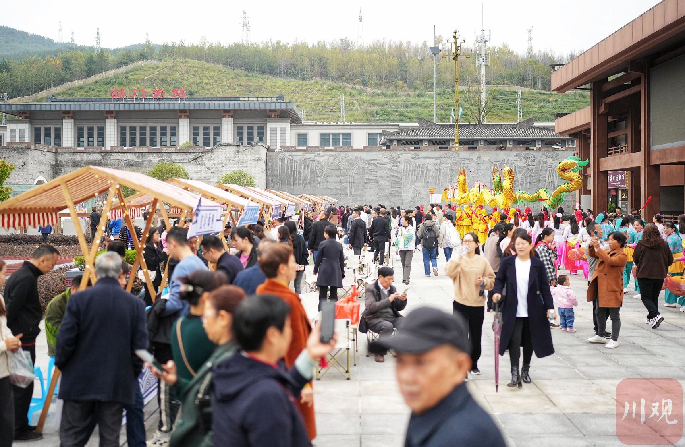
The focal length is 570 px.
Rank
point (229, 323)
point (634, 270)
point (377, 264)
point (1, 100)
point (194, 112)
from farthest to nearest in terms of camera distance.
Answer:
1. point (1, 100)
2. point (194, 112)
3. point (377, 264)
4. point (634, 270)
5. point (229, 323)

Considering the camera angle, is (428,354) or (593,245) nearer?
(428,354)

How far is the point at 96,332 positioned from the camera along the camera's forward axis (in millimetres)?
3562

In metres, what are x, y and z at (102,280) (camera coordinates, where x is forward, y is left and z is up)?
(3.67, 1.54, -0.36)

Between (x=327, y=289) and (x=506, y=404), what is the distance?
398 cm

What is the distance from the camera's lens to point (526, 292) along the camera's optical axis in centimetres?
587

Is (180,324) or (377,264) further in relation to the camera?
(377,264)

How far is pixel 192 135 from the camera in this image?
1897 inches

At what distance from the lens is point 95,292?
360 centimetres

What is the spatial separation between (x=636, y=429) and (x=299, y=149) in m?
37.2

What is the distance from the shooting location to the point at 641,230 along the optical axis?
11.6 meters

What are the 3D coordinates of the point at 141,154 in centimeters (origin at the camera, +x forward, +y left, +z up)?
(3981, 1399, 478)

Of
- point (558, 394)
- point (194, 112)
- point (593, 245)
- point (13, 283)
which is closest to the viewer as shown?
point (13, 283)

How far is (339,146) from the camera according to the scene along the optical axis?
40.9m

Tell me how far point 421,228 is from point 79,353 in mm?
10502

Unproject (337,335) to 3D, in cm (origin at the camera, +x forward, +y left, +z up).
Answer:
(249, 2, -49)

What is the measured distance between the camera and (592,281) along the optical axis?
7.65m

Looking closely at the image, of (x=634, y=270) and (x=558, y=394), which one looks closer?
(x=558, y=394)

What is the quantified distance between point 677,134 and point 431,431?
20810 millimetres

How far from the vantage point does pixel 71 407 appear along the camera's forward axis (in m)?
3.56

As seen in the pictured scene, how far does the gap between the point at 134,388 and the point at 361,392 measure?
272 cm

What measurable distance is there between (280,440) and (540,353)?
444 centimetres

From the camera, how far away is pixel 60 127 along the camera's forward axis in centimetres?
4906
